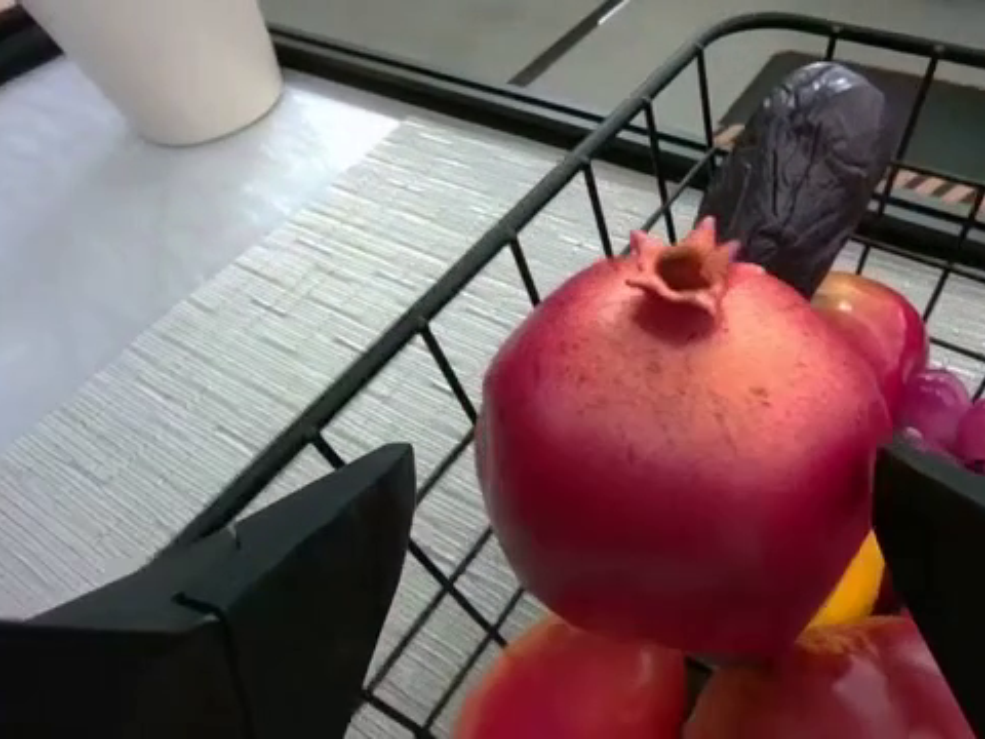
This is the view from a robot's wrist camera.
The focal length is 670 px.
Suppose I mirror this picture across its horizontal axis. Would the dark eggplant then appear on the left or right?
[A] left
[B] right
B
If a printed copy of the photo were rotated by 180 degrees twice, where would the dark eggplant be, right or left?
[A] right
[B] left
A
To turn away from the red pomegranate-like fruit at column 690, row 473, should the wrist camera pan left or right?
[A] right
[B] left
B
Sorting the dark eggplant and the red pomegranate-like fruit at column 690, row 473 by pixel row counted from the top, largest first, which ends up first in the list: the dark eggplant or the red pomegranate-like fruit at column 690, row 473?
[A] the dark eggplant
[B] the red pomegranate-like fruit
B
